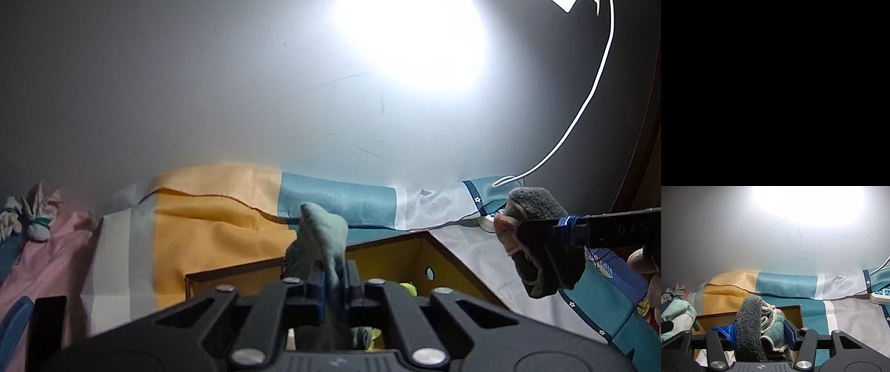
How far does the camera sit from the striped bedsheet at column 850, row 316? Measure in centimeters. Return JSON.
=> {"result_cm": 40}
Estimate depth: the spot at column 863, row 324. Measure in centimeters. Return JSON.
=> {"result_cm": 37}
Of the spot at column 825, row 368 and the white wall at column 703, row 228, is the latter farther from the camera? Return JSON.
=> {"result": true}
Estimate the camera's range to the spot at column 830, row 274. Measure in centimeters. Return JSON.
=> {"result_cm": 55}
Can you tell how far the spot at column 769, row 214 is from the camera? Measure in centimeters. Return JSON.
=> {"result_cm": 48}
Tell me the distance between the camera and the spot at column 810, row 315. Measure in centimeters. Return JSON.
=> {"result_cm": 45}
Compute the depth of the spot at column 780, row 262 in camera coordinates. Measure in centimeters. Return JSON.
=> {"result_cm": 57}
